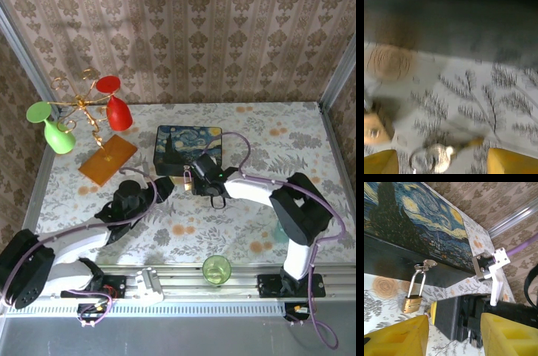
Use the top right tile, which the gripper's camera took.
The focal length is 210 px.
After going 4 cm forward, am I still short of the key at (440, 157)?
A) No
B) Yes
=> A
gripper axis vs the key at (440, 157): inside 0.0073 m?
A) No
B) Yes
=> A
